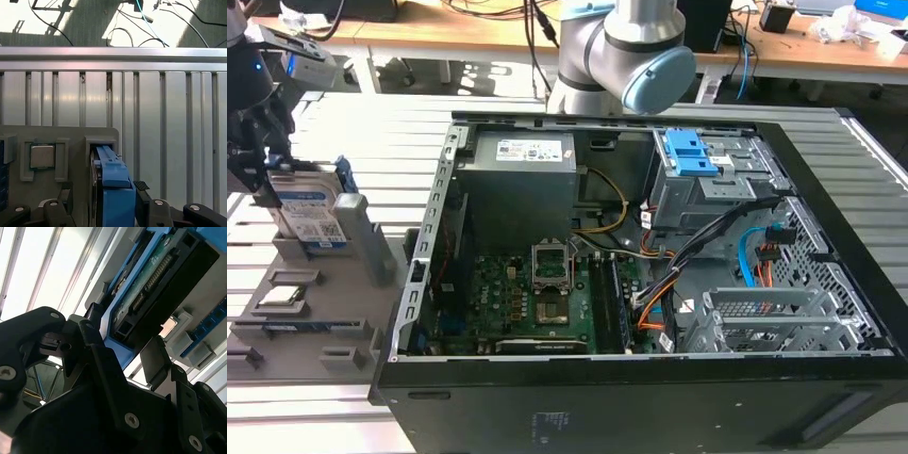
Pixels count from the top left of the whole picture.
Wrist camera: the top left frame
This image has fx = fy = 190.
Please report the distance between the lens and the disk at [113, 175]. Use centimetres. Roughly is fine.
12 centimetres
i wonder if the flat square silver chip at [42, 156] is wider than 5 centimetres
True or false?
False
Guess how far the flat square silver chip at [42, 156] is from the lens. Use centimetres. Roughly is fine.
26 centimetres
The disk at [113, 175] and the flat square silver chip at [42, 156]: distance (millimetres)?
159 millimetres
